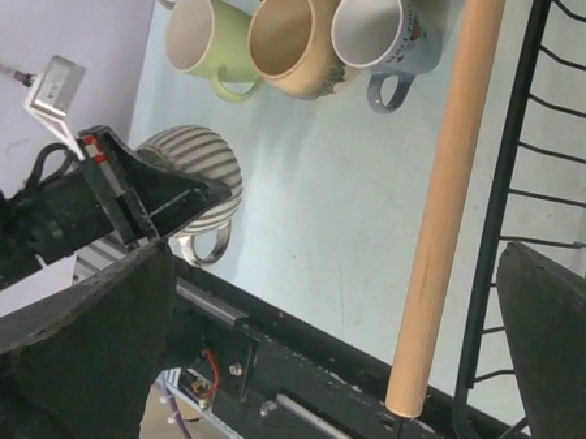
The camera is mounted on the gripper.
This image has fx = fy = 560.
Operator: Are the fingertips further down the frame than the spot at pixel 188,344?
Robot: No.
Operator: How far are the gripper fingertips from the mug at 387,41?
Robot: Around 334 mm to the mug at 387,41.
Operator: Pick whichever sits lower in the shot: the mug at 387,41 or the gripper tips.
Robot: In the shot, the gripper tips appear lower than the mug at 387,41.
